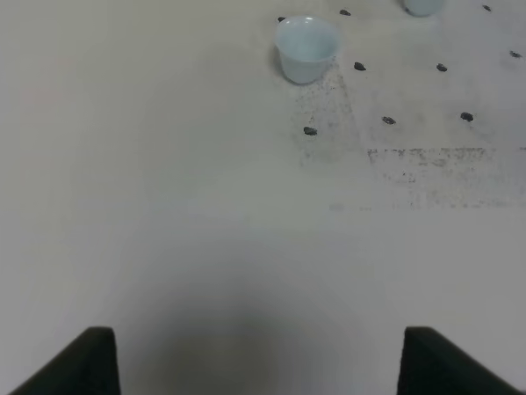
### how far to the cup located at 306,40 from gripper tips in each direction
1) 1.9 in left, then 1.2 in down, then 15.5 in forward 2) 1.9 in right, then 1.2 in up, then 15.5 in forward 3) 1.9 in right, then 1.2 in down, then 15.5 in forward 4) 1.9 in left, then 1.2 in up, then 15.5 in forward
2) 1.9 in right, then 1.2 in up, then 15.5 in forward

